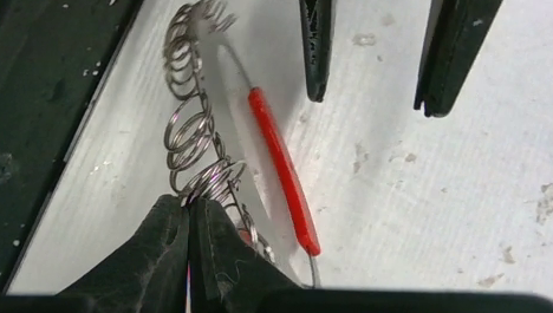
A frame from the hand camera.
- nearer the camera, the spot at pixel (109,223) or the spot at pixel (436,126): the spot at pixel (109,223)
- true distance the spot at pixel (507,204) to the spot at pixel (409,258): 5.8cm
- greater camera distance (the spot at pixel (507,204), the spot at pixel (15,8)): the spot at pixel (507,204)
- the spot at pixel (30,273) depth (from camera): 22.1cm
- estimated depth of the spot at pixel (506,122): 28.1cm
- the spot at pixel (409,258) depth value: 26.2cm
